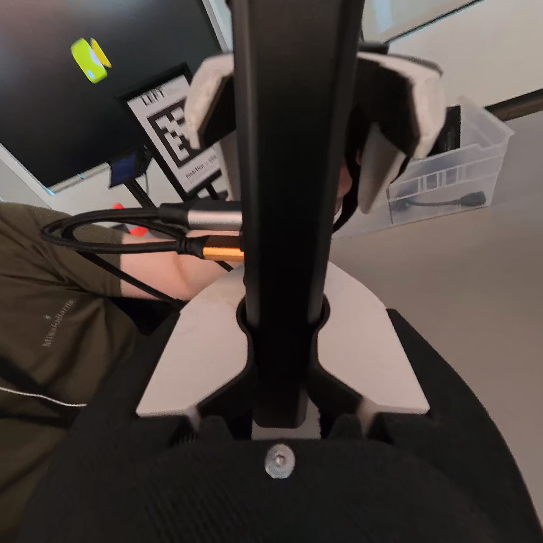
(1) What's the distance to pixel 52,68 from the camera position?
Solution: It's 1.38 m away.
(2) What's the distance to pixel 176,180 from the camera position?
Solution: It's 0.84 m away.
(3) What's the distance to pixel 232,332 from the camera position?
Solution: It's 0.09 m away.
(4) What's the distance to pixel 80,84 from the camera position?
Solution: It's 1.40 m away.
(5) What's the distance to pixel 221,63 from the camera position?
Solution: It's 0.10 m away.
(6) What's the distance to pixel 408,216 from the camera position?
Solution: It's 0.40 m away.
